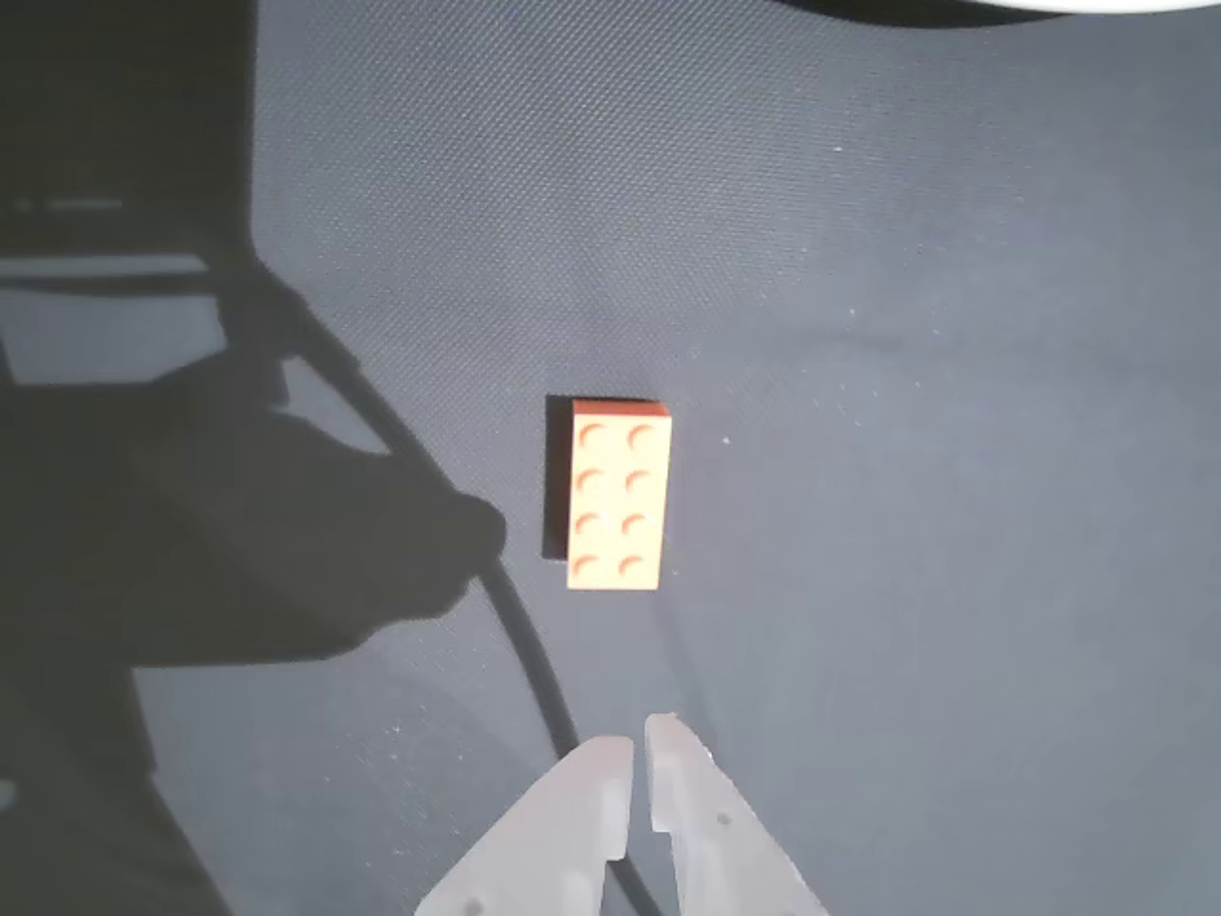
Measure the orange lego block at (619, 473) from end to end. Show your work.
True span ≈ 3.2 cm
Endpoints: (615, 588), (623, 401)
Span in pixels = √((623 − 615)² + (588 − 401)²) = 187 px
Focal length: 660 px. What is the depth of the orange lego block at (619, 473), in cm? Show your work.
Depth = focal length × true span / span in pixels = 660 × 3.2 / 187 = 11.3 cm
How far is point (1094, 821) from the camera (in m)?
0.144
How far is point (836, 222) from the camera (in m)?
0.106
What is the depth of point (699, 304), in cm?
11.0
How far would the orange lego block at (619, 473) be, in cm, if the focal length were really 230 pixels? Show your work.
Depth = focal length × true span / span in pixels = 230 × 3.2 / 187 = 3.9 cm
